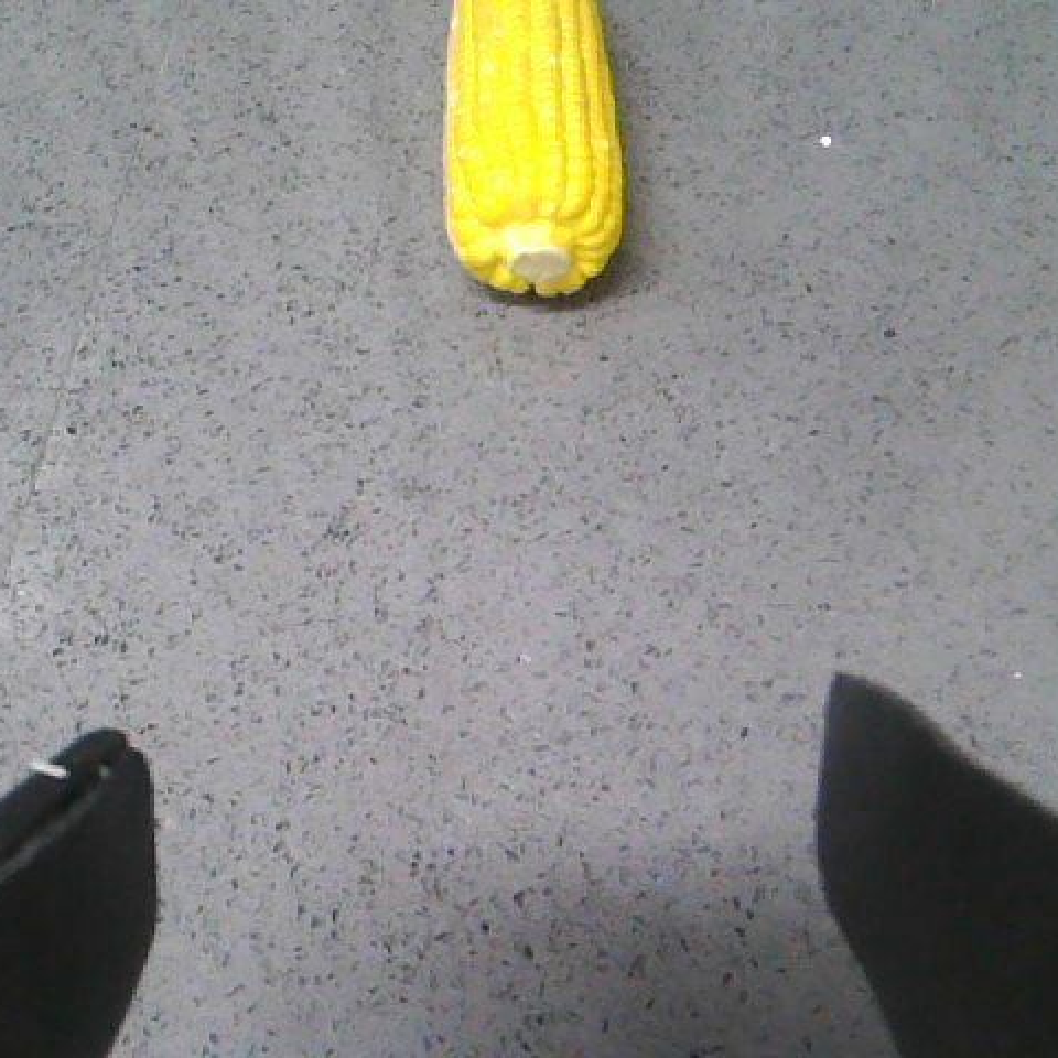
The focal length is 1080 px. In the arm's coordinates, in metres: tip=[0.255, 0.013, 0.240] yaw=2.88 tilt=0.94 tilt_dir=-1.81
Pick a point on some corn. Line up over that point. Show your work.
Corn: pixel (534, 181)
Where the gripper would land: (528, 1007)
Offset right in the image ~ 0.011 m
Offset up in the image ~ 0.195 m
Image right, in the arm's axes = (cos(yaw), sin(yaw)) = (cos(2.88), sin(2.88)) = (-0.966, 0.259)
Image up, in the arm's axes = (-sin(yaw), cos(yaw)) = (-0.259, -0.966)
Move = offset right * image right + offset up * image up = 0.011 * (-0.966, 0.259) + 0.195 * (-0.259, -0.966) = (-0.061, -0.186) m
New position = tip + move = (0.255, 0.013) + (-0.061, -0.186) = (0.194, -0.173) m
Length of the move = sqrt((-0.061)**2 + (-0.186)**2) = 0.196 m
Lined up already (within 0.02 m)? 0.196 >= 0.02, so no
